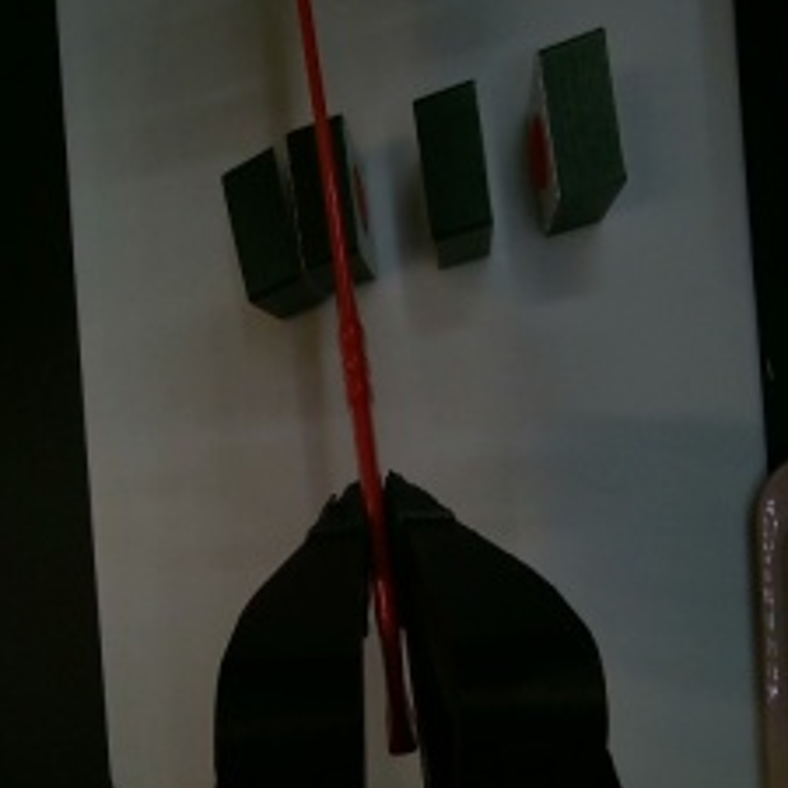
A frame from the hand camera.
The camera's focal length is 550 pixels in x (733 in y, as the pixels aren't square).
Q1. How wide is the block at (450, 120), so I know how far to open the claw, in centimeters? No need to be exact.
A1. Just about 2 centimetres.

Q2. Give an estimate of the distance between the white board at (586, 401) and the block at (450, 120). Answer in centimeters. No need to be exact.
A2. Estimated: 8 centimetres.

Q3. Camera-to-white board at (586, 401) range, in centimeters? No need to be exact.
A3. 19 centimetres.

